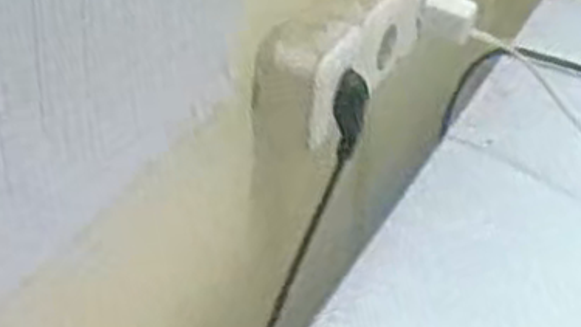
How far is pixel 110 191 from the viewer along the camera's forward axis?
665 millimetres

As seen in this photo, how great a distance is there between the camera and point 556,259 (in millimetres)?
909

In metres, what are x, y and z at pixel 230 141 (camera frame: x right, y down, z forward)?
(-0.042, -0.015, 0.789)

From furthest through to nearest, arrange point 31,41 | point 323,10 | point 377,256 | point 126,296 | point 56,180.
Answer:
point 377,256
point 323,10
point 126,296
point 56,180
point 31,41

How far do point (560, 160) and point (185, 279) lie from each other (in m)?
0.390

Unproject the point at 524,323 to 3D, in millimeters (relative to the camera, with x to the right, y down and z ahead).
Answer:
(180, 123, 853)

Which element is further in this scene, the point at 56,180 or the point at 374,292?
the point at 374,292

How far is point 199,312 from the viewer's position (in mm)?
848

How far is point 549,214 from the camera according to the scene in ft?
3.137

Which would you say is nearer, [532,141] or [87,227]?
[87,227]

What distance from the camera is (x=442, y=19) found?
0.944 m

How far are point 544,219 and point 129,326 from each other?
0.384 metres

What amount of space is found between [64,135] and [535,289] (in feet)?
1.442

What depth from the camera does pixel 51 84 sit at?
0.573m

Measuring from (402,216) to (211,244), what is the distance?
0.677 feet

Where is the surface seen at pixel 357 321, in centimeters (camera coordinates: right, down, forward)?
(5.0, 11.9, 84.4)

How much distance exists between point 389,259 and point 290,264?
0.270ft

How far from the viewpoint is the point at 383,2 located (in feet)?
2.845

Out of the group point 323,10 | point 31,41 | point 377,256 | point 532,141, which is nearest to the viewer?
point 31,41

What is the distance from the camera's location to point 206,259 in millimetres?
828

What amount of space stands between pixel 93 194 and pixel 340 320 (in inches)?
10.43

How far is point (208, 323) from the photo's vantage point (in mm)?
863

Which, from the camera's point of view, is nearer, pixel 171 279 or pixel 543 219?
pixel 171 279
